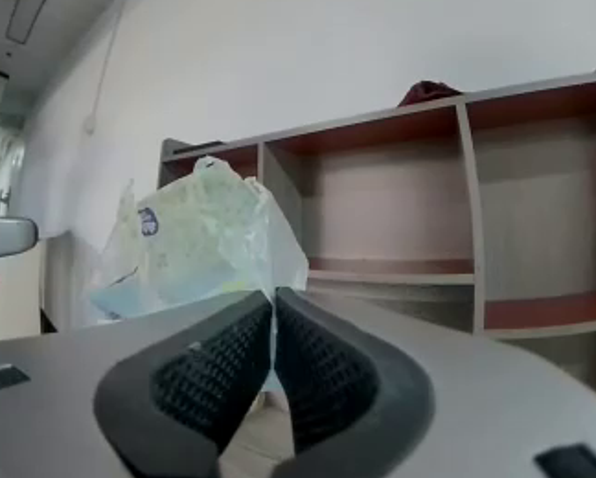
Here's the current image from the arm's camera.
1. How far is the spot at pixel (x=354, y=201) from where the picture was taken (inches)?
Maybe 20.6 in.
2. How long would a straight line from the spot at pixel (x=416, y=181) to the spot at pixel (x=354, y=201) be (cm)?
Looks like 12.0 cm.
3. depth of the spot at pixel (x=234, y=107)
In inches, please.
The spot at pixel (x=234, y=107) sits about 27.0 in away.
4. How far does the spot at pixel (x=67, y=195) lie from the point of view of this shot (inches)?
56.1 in.
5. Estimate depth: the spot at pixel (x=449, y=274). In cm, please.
Approximately 34.1 cm.
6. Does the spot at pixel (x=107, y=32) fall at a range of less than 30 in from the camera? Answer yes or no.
No.
